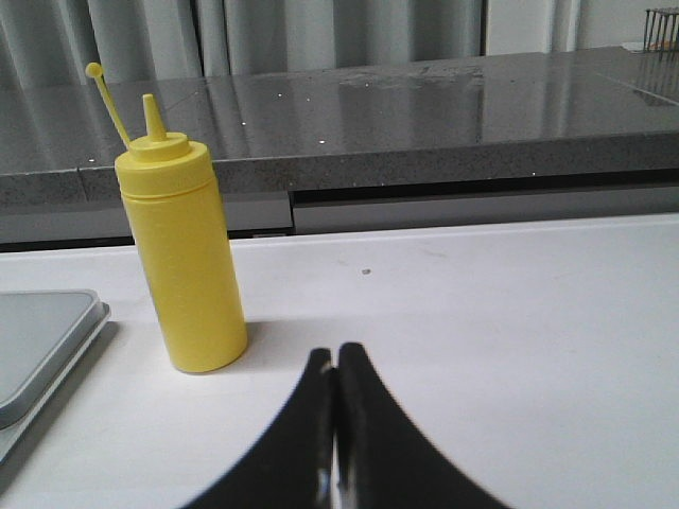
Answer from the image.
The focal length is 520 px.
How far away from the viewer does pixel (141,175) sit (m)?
0.325 meters.
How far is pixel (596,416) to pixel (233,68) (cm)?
It comes to 100.0 centimeters.
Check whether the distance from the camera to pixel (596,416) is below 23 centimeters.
No.
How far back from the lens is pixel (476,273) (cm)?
Estimated at 49.6 centimeters.
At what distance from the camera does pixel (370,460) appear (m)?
It's roughly 0.071 meters from the lens.
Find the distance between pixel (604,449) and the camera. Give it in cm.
It's about 30.9 centimeters away.
